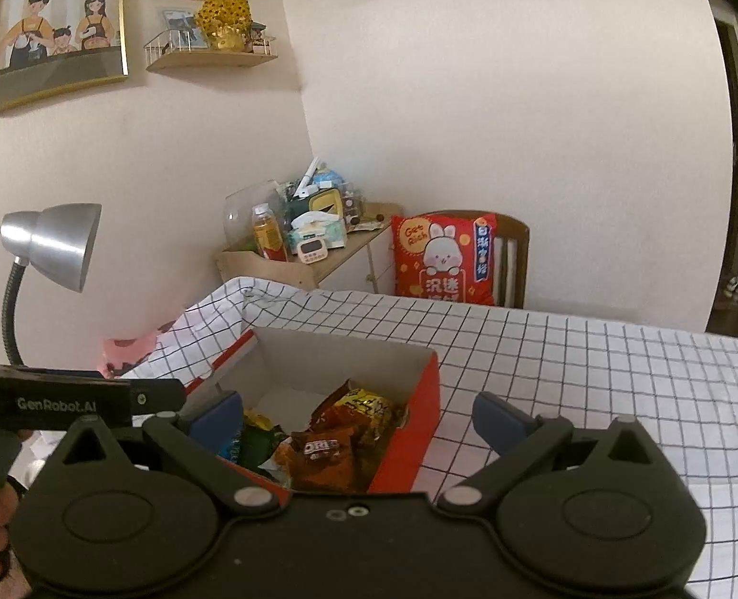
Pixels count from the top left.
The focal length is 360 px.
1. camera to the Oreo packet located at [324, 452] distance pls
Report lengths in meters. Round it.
approximately 0.33 m
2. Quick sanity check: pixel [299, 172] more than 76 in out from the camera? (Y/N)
N
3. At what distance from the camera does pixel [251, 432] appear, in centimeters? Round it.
approximately 39 cm
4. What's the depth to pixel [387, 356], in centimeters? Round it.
approximately 43 cm
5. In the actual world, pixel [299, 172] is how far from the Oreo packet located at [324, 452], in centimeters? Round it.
approximately 115 cm
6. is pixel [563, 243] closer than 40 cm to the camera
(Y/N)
N
